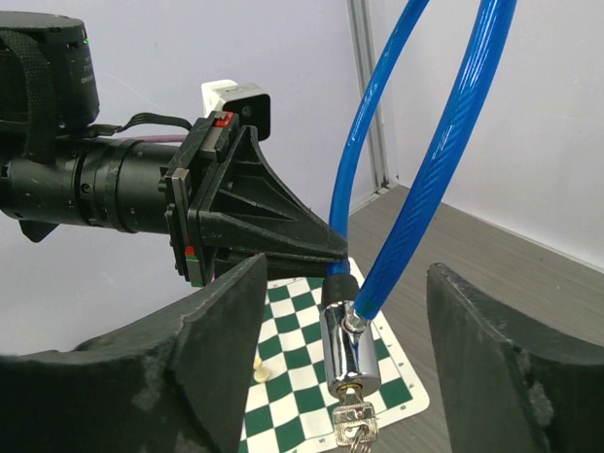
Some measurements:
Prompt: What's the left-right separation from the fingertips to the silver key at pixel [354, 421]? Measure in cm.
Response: Right 0.5 cm.

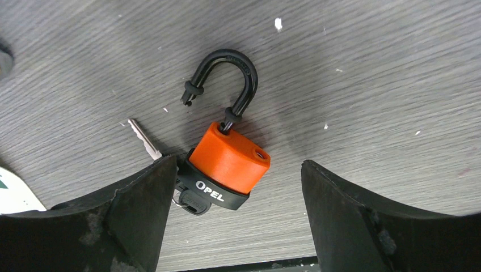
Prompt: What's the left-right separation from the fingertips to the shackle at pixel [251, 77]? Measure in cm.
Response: Right 0.8 cm.

